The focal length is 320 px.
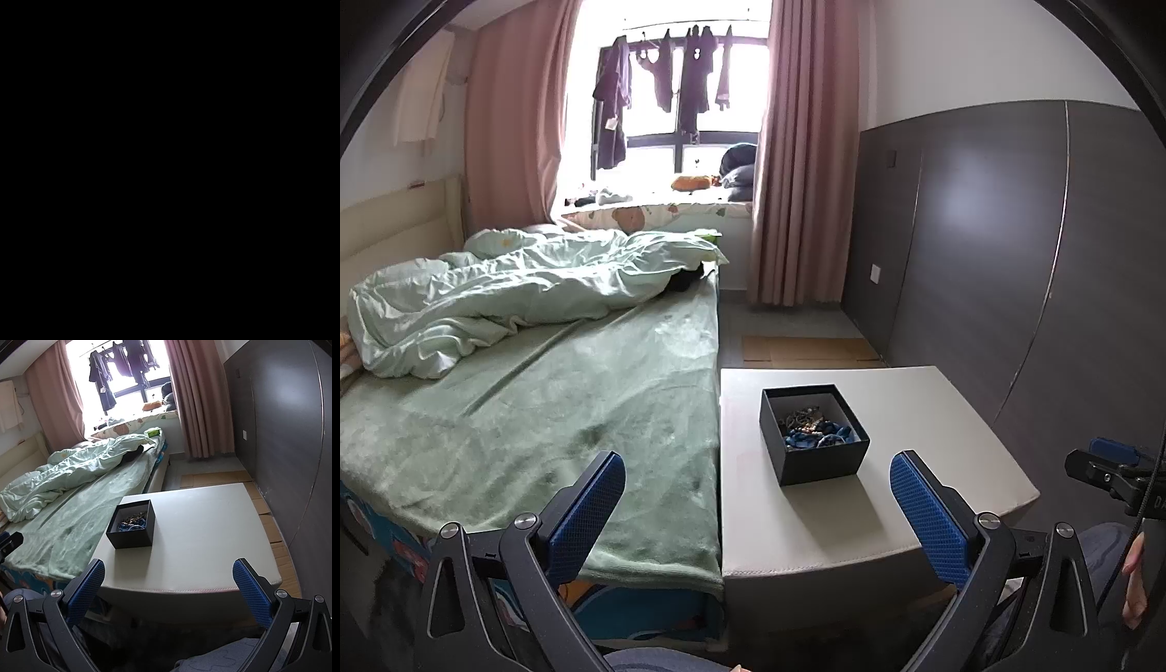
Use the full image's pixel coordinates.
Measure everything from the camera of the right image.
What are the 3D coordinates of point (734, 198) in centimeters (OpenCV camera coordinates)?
(-13.0, -96.0, 172.8)

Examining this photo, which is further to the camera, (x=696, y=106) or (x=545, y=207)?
(x=696, y=106)

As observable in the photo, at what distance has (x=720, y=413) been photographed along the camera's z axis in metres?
0.446

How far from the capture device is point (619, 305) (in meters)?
0.737

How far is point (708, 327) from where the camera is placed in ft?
2.345

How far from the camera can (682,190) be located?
6.960 ft

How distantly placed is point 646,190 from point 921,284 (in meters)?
2.038

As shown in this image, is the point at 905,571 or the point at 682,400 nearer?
the point at 905,571

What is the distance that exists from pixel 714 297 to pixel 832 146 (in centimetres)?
126.4

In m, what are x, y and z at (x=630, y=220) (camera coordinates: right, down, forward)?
(-0.744, -0.822, 1.658)

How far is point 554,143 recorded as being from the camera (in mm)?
1238

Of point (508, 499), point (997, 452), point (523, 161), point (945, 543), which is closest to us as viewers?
point (945, 543)

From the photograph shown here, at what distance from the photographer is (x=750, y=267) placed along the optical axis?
178.2 cm

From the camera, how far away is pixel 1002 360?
0.714 meters

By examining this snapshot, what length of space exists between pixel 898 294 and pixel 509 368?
1.436 meters

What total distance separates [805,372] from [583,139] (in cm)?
275.9

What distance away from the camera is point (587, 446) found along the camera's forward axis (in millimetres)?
366
